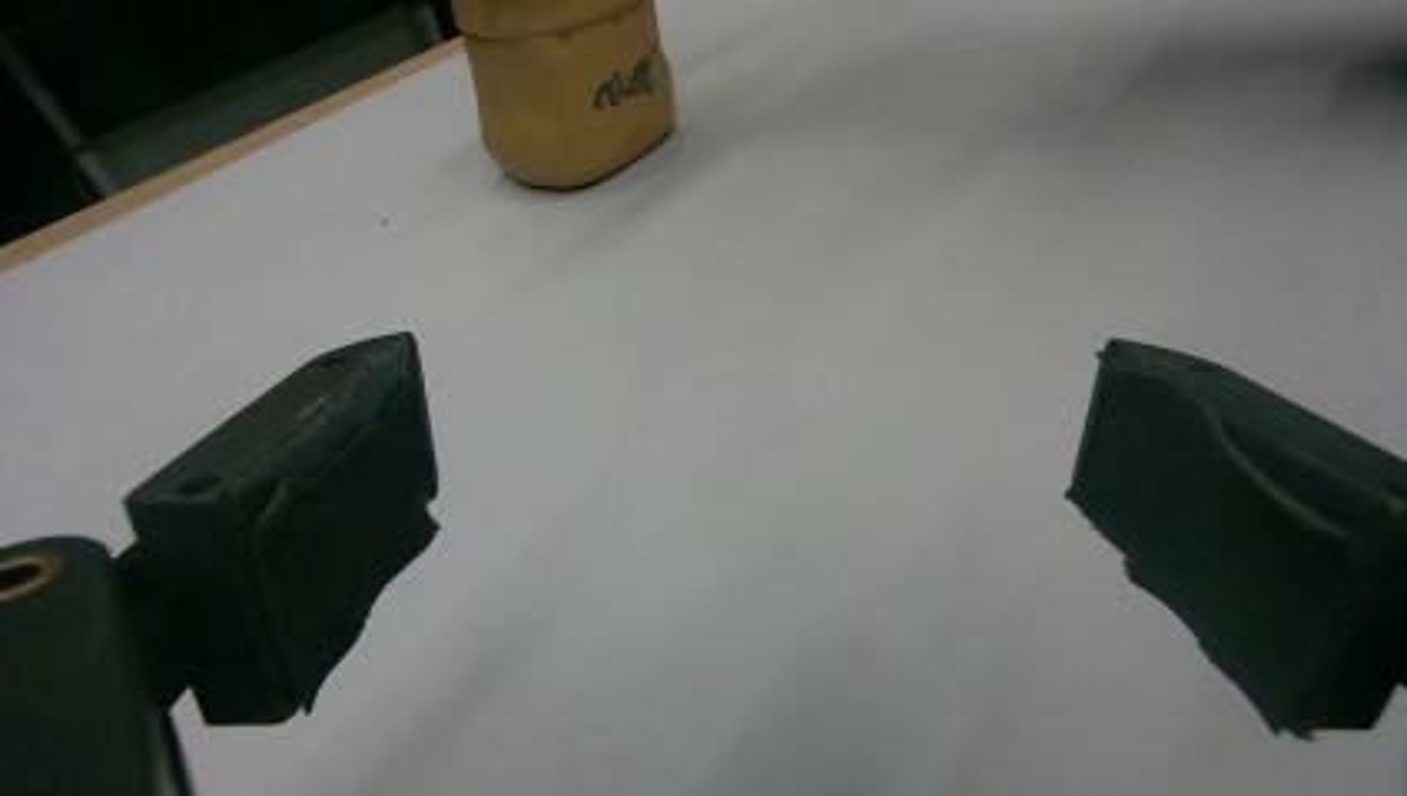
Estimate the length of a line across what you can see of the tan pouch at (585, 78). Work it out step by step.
True size ≈ 7.6 cm
Endpoints: (480, 103), (665, 60)
Size in the image = √((665 - 480)² + (103 - 60)²) = 190 px
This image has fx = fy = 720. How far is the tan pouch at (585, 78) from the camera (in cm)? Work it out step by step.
Depth = focal length · true size / size in the image = 720 · 7.6 / 190 = 28.8 cm
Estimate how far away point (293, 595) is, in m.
0.07
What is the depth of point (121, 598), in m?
0.06
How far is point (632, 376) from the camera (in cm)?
21.0
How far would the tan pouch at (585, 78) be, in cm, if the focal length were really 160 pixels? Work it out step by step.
Depth = focal length · true size / size in the image = 160 · 7.6 / 190 = 6.4 cm
